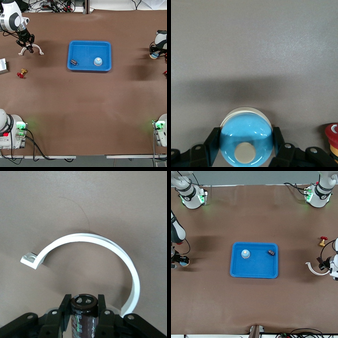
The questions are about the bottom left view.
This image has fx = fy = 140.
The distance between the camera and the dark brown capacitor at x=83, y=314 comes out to 13 cm.
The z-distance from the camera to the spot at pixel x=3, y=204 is 20 cm.
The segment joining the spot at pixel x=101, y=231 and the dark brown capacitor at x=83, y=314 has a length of 11 cm.
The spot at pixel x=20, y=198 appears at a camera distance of 19 cm.
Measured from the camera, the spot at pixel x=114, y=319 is 11 cm away.
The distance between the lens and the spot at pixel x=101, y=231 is 19 cm.
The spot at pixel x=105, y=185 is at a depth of 17 cm.
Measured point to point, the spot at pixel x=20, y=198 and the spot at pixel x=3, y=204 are 3 cm apart.
